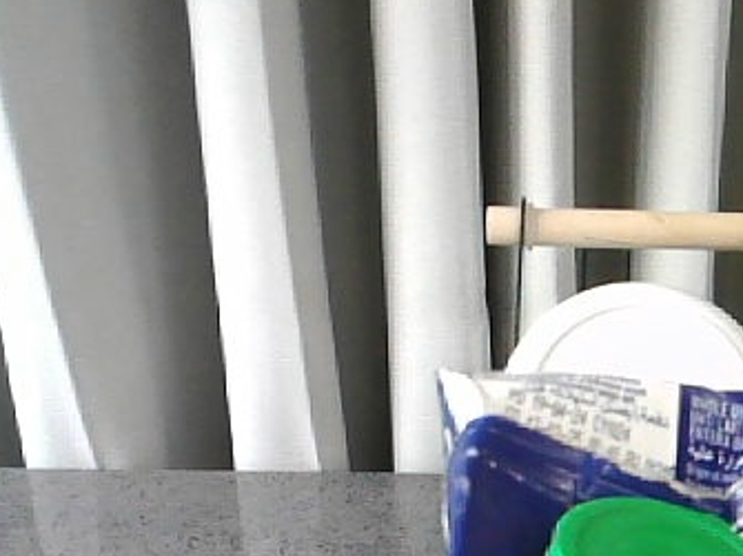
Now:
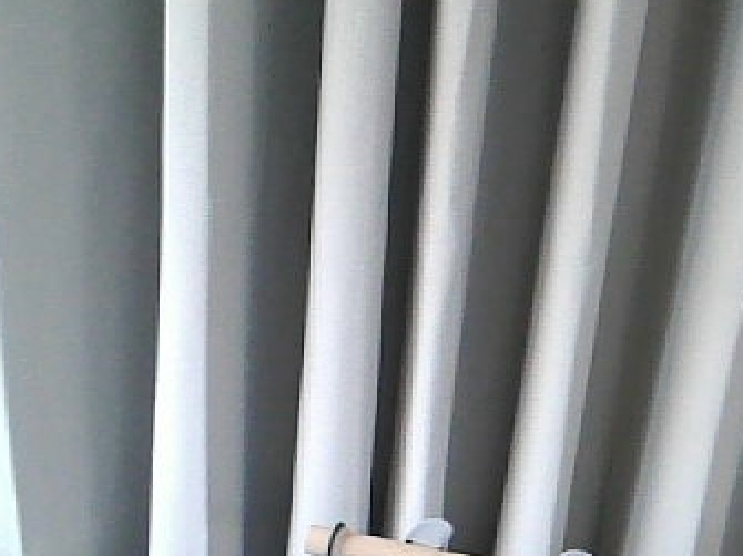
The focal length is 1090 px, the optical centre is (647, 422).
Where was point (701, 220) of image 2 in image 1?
out of view
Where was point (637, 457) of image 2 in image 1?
out of view
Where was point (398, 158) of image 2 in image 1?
out of view
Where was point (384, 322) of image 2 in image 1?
[473, 15]
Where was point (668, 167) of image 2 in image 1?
out of view
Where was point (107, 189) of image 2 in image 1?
out of view
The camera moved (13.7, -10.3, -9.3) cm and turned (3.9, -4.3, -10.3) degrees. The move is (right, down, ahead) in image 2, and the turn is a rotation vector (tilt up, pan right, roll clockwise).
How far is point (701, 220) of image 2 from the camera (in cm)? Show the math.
Match in image 1: out of view, so can't triangulate
Estimated depth ≈ 57.4 cm
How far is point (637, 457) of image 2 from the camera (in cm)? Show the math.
Match in image 1: out of view, so can't triangulate
Estimated depth ≈ 63.7 cm
